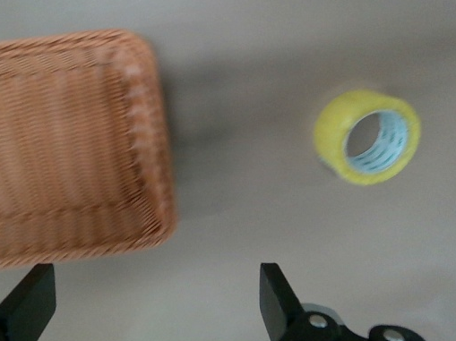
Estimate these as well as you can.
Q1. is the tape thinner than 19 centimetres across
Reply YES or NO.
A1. YES

